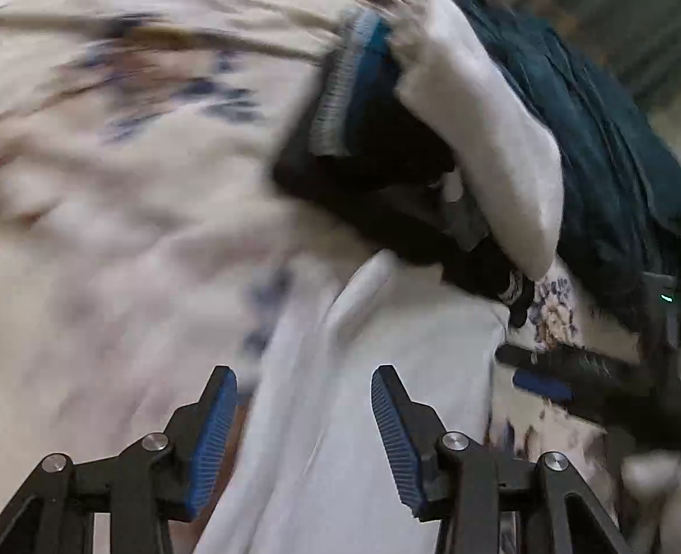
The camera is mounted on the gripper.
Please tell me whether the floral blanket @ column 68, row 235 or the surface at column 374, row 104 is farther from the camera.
surface at column 374, row 104
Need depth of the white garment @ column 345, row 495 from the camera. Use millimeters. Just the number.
163
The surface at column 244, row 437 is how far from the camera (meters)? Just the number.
0.152
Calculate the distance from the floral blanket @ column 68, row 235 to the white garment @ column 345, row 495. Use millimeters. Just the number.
199
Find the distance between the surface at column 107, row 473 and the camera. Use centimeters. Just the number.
6.1
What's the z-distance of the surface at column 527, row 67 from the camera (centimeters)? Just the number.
52.7
